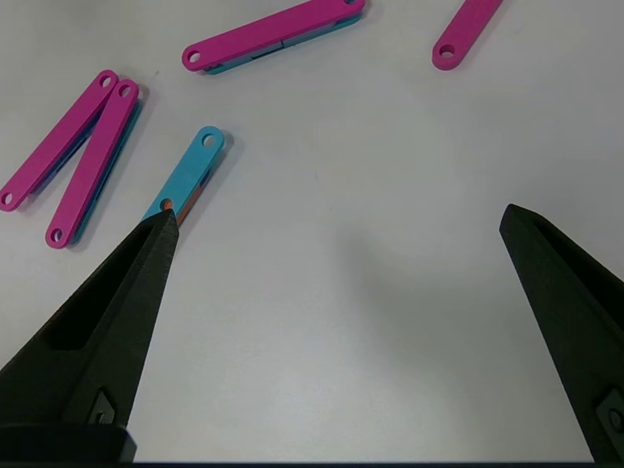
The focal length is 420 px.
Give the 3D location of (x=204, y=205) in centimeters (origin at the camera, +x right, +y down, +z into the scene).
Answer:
(-7.1, -1.8, 27.7)

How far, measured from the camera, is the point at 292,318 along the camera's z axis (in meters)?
0.246

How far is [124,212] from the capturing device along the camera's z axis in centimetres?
29.0

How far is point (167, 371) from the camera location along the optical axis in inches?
10.09

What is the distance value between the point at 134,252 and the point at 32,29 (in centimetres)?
35.9

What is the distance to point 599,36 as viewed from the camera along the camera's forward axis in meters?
0.245

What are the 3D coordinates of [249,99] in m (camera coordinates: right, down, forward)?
(-0.042, -0.091, 0.288)

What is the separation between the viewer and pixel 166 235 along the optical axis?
119 millimetres

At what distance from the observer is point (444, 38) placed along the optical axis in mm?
256

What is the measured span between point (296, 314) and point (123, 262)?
0.155 meters

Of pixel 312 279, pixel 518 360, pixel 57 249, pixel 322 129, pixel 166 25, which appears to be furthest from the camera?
pixel 166 25

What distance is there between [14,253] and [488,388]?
32.7 cm

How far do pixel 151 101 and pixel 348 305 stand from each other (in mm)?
205

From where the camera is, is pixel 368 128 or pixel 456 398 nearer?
pixel 456 398

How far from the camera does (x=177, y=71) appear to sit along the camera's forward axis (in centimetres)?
30.7

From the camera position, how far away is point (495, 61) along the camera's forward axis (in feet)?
0.838

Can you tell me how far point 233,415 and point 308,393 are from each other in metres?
0.047

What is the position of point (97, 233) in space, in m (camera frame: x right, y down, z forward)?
(-0.149, -0.001, 0.291)

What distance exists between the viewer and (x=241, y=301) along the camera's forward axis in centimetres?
25.5

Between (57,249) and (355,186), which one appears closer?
(355,186)

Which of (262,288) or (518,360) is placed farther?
(262,288)

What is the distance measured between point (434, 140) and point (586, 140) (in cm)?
8.1

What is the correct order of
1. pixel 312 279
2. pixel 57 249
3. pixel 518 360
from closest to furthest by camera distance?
pixel 518 360
pixel 312 279
pixel 57 249
